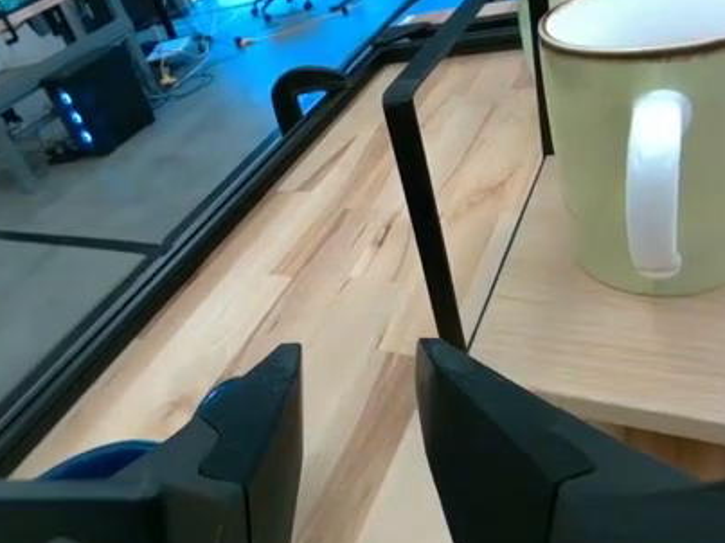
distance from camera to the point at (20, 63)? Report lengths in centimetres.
Roughly 336.3 cm.
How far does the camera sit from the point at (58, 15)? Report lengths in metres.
Roughly 3.714 m from the viewpoint.
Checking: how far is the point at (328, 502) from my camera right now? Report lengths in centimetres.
Approximately 28.4 cm.
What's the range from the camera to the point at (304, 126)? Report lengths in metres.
Close to 0.630 m.
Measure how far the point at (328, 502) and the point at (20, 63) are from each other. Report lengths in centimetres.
Roughly 397.6 cm.
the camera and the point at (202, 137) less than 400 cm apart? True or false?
true
